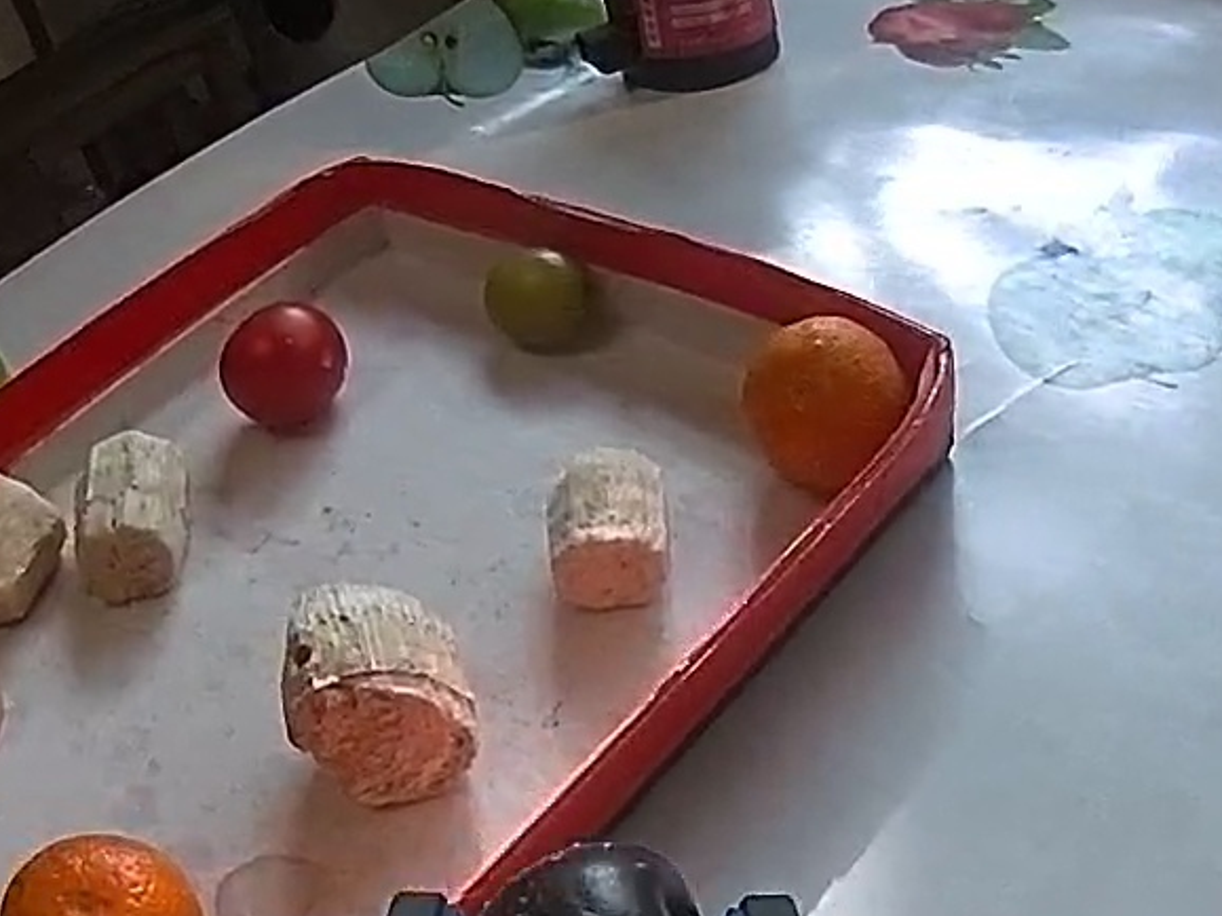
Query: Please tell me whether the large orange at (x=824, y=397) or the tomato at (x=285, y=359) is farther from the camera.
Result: the tomato
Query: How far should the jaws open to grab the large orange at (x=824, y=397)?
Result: roughly 33 millimetres
